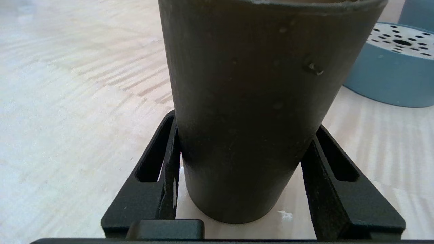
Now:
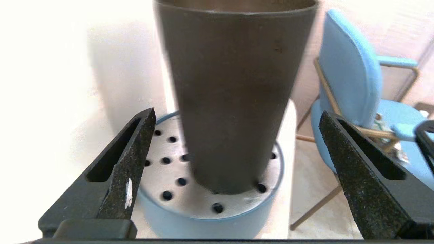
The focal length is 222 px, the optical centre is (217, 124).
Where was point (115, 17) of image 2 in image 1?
out of view
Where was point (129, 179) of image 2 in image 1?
on the gripper
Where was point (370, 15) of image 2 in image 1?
out of view
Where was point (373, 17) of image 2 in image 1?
out of view
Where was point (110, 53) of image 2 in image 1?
out of view
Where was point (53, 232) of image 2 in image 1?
on the gripper
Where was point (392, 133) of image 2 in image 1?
out of view
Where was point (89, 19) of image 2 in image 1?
out of view
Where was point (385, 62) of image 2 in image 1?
out of view
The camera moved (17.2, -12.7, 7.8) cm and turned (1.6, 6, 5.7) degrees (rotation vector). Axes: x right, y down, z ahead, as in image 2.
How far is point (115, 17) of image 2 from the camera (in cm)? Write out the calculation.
Same point in image 1: out of view, so can't triangulate
Depth: about 12.8 cm
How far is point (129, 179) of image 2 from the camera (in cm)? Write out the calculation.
Same point in image 1: it moves with the camera, so can't triangulate
Depth: about 9.0 cm
